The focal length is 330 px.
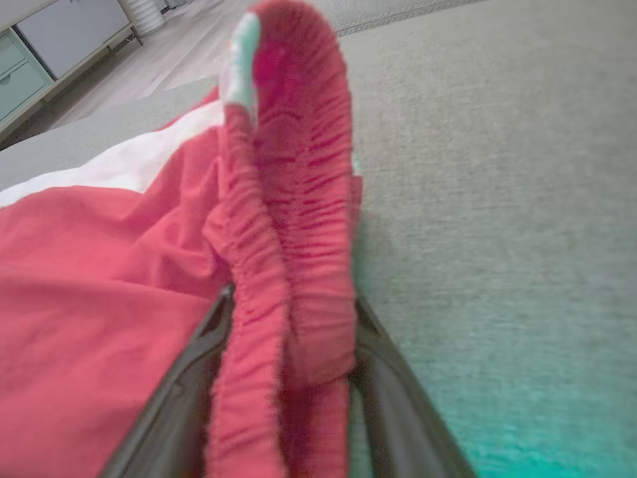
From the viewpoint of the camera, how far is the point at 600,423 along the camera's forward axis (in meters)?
0.067

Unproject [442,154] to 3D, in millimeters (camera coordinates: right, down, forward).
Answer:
(45, -31, 128)

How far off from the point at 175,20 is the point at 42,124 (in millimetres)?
1556

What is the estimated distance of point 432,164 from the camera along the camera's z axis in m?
0.125

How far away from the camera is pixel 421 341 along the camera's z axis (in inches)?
3.37

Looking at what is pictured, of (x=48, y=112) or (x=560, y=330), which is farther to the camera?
(x=48, y=112)

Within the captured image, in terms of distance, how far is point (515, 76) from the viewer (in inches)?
5.93

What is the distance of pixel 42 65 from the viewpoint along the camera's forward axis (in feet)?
5.786

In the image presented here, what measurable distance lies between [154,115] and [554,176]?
263 millimetres

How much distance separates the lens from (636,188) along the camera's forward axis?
9.9 cm

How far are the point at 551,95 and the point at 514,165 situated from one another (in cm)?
4.4

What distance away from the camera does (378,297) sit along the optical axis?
0.096 m

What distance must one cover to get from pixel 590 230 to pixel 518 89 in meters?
0.077

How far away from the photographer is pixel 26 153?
1.053 feet

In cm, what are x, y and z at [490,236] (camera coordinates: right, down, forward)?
(5.0, -0.1, 10.0)

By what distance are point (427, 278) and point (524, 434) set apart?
42mm

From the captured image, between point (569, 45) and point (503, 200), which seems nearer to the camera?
point (503, 200)

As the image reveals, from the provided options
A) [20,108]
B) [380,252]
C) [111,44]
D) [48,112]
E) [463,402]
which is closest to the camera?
[463,402]

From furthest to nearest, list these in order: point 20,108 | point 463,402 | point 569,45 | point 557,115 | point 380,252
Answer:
point 20,108 > point 569,45 > point 557,115 > point 380,252 > point 463,402

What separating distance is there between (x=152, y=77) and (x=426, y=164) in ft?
7.013

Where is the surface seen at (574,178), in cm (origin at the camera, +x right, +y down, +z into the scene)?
(7.7, -1.8, 10.7)

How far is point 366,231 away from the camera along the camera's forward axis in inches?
4.44

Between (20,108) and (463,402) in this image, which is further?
(20,108)
